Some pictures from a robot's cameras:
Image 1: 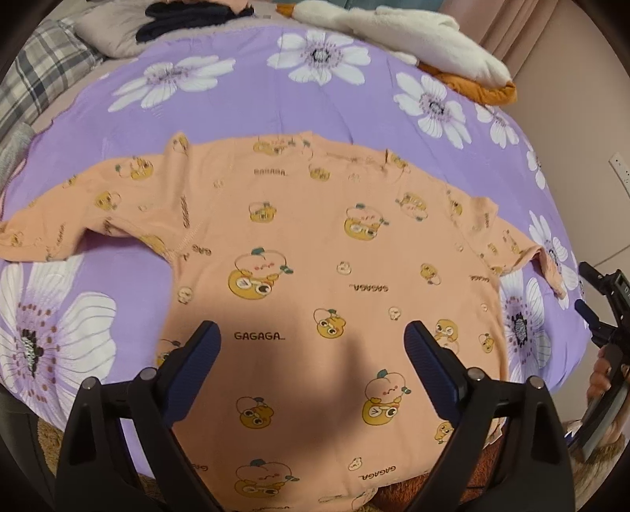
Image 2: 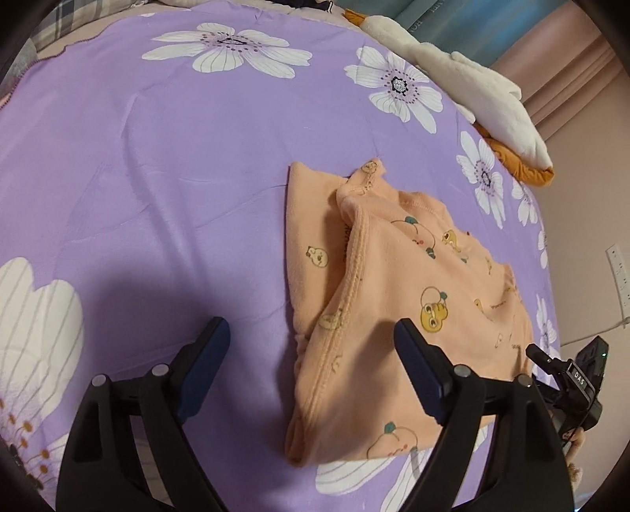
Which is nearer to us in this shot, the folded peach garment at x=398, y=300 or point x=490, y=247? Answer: the folded peach garment at x=398, y=300
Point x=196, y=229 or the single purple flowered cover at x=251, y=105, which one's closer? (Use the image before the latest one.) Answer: point x=196, y=229
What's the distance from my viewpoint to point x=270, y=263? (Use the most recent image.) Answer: 13.0 centimetres
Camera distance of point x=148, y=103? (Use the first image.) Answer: 25.5 centimetres
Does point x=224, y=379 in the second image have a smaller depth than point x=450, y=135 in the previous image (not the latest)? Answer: yes
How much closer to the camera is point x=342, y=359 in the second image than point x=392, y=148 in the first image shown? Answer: 22.1 centimetres
